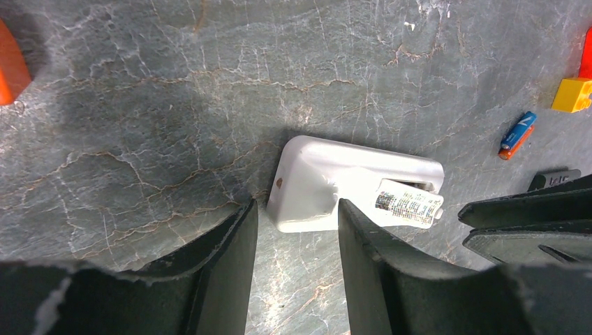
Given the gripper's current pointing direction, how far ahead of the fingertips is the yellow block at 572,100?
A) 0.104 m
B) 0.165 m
B
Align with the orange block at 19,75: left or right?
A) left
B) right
A
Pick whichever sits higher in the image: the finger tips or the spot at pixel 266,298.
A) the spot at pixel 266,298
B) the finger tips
B
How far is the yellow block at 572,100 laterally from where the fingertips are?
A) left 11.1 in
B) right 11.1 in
B
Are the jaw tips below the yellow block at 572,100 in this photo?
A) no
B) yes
B
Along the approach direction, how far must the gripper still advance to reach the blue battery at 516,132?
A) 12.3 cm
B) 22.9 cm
A
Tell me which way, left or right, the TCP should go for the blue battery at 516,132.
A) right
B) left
A
